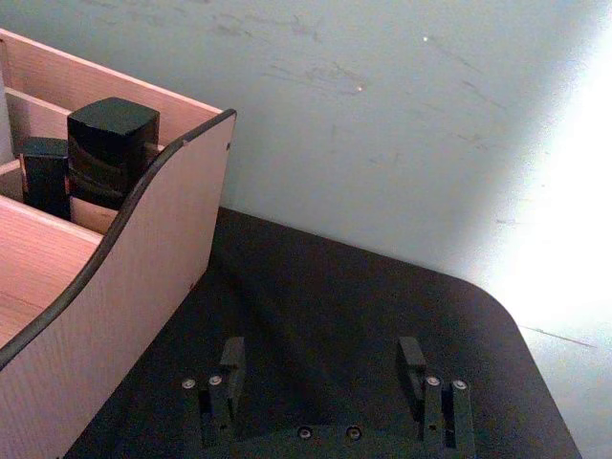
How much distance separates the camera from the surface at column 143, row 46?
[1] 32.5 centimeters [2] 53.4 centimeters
1
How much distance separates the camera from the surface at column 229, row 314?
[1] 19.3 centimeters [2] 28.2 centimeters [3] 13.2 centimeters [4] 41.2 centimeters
2
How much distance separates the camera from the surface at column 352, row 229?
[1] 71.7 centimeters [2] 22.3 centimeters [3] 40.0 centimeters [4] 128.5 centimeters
3
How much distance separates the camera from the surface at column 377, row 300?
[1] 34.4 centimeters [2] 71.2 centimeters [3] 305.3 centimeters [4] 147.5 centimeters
1
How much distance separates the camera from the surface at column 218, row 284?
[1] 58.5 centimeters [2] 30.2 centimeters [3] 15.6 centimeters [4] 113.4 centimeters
2
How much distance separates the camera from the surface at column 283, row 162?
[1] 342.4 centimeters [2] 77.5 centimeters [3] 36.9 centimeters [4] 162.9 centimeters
3
